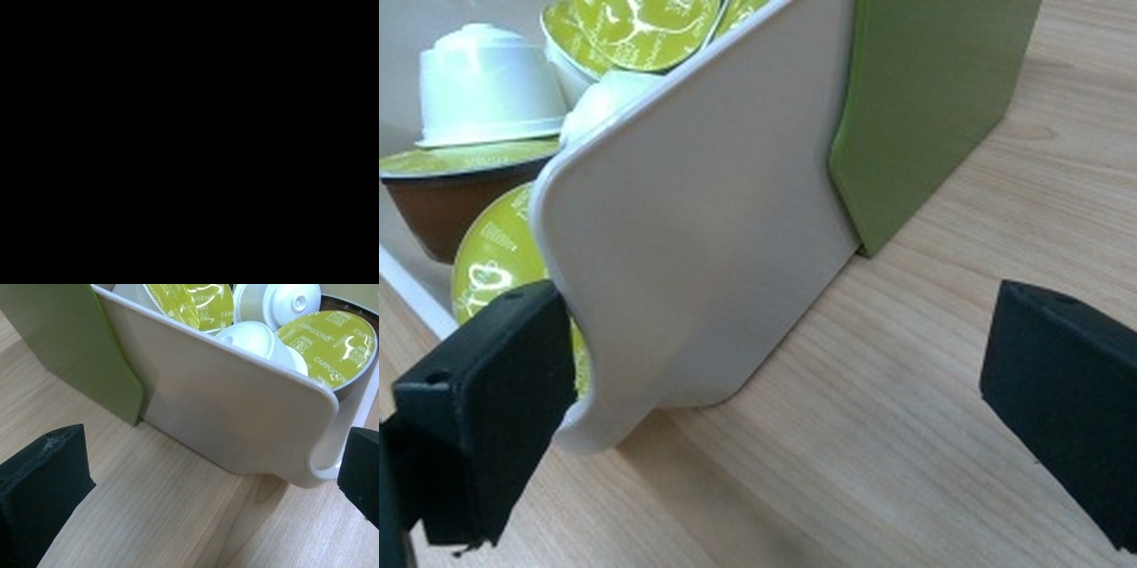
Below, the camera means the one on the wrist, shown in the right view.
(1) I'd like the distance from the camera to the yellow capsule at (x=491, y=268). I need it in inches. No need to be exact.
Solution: 4
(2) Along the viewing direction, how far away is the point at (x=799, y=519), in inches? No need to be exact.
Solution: 6
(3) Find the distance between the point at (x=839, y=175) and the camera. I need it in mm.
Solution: 150
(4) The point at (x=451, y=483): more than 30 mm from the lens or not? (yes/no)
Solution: Yes
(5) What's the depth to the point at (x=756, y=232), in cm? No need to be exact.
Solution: 13
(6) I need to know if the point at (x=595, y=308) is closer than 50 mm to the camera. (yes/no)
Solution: No
